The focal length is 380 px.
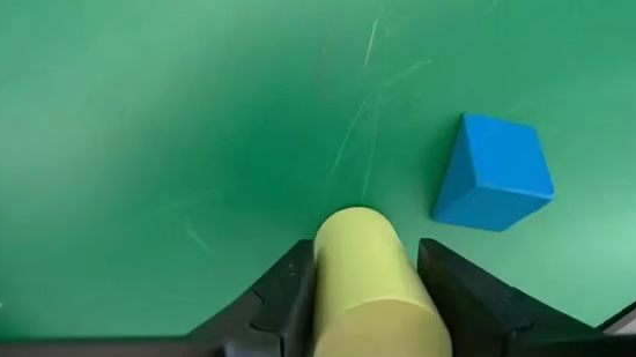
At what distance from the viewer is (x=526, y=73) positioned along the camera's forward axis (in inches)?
4.75

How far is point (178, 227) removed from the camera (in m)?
0.111

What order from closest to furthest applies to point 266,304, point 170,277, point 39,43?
point 266,304, point 39,43, point 170,277

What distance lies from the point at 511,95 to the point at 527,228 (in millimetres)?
52

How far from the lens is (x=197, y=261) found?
114mm

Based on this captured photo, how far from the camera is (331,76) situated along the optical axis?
0.356ft

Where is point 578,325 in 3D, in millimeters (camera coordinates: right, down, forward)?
(43, 24, 58)

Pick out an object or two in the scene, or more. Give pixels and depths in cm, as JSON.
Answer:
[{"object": "blue block", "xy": [493, 173], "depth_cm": 11.0}, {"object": "pale yellow cylinder block", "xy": [378, 317], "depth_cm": 7.1}]

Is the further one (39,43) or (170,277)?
(170,277)

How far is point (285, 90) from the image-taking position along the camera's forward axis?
0.351 feet

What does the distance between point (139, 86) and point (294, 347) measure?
76mm

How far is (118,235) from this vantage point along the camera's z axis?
0.107m

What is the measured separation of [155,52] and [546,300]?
168 millimetres

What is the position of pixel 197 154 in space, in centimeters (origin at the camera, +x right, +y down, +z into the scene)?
(-3.4, -0.7, 10.6)

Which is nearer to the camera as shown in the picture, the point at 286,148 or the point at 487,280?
the point at 487,280

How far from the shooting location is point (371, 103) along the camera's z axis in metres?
0.113

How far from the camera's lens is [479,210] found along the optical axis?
120mm

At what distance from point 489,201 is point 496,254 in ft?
0.118
